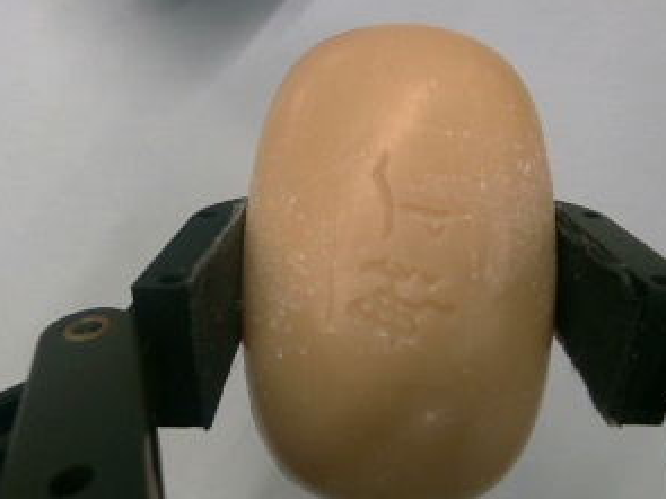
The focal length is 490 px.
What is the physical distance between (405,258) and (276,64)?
14.9cm

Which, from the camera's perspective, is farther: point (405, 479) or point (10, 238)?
point (10, 238)

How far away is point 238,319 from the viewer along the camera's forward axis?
9.4 centimetres

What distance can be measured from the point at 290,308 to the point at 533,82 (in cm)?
15.7

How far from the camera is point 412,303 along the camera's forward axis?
7.6 cm

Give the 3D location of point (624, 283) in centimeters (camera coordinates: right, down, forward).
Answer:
(4.5, 0.5, 7.2)

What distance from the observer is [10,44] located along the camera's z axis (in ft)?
0.695

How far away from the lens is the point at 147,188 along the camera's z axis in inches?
7.70

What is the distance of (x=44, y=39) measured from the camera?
0.691ft

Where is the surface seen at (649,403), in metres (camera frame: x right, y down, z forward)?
(0.050, 0.024, 0.074)

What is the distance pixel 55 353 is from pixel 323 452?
1.69 inches

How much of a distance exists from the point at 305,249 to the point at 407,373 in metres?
0.025

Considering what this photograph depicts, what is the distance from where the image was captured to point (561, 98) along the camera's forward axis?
0.186 metres

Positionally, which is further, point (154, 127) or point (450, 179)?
point (154, 127)

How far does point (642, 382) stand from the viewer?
7.3 centimetres

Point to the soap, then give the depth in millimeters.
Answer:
(402, 265), 76 millimeters

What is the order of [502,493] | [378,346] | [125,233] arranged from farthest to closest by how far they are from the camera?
1. [125,233]
2. [502,493]
3. [378,346]

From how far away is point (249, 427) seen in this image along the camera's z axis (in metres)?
0.177
